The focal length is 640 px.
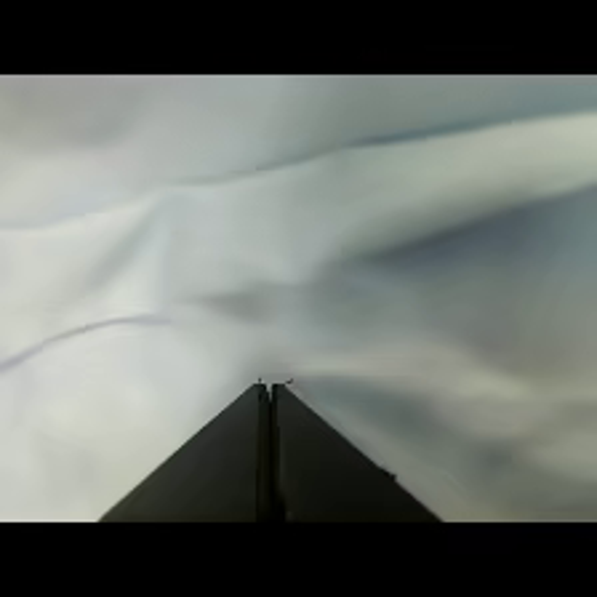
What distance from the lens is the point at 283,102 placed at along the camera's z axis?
22.5cm
